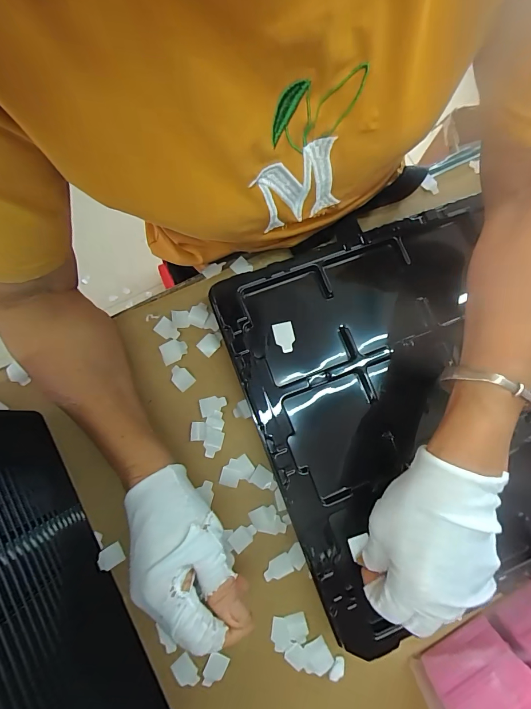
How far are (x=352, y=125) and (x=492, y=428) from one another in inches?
8.46

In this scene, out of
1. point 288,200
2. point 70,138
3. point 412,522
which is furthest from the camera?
point 288,200

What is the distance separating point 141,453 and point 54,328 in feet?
0.399

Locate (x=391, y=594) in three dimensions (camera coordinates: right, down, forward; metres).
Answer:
(0.083, 0.158, 0.231)

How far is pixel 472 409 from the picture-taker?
8.99 inches

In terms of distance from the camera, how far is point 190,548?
23.6 centimetres

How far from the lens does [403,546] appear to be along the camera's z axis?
0.224m

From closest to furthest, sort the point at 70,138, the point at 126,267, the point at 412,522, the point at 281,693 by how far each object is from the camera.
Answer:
the point at 70,138 → the point at 412,522 → the point at 281,693 → the point at 126,267

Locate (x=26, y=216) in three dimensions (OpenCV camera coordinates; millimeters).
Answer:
(-156, -90, 229)

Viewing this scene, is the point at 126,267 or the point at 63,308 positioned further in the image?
the point at 126,267

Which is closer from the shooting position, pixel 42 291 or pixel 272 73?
pixel 272 73

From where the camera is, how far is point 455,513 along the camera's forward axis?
0.713 ft

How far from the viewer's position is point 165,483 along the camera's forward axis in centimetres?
25.8

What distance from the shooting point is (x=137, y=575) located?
0.759 ft

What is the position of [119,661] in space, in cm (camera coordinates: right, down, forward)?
(-11.9, 24.9, 28.5)

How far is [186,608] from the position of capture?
0.224 meters

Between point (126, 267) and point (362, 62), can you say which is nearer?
point (362, 62)

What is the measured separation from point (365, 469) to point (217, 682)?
22.4cm

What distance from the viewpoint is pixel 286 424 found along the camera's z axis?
302 mm

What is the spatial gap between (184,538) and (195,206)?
226 mm

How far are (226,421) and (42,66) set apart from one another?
275 mm

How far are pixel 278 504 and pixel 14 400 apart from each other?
26.0 centimetres

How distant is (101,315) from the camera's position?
0.333 m
